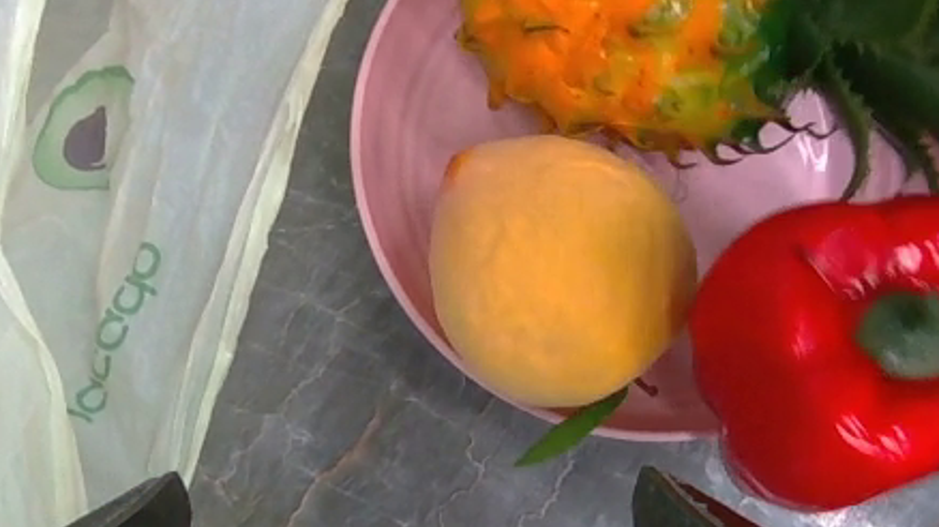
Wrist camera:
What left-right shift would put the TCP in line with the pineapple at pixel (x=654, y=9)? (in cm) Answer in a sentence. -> To be in line with the pineapple at pixel (x=654, y=9), the fingertips should slide 6.2cm to the right.
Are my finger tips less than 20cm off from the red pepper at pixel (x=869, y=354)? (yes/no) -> yes
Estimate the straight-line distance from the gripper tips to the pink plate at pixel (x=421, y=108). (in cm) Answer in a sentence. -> From the end effector fingertips to the pink plate at pixel (x=421, y=108) it is 19.2cm.
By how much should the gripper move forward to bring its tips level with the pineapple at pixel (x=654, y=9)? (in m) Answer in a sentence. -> Moving straight along its axis, the tool tip reaches the level of the pineapple at pixel (x=654, y=9) after 0.127m.
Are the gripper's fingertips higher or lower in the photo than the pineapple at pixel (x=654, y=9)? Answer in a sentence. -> The gripper's fingertips are lower in the photo.
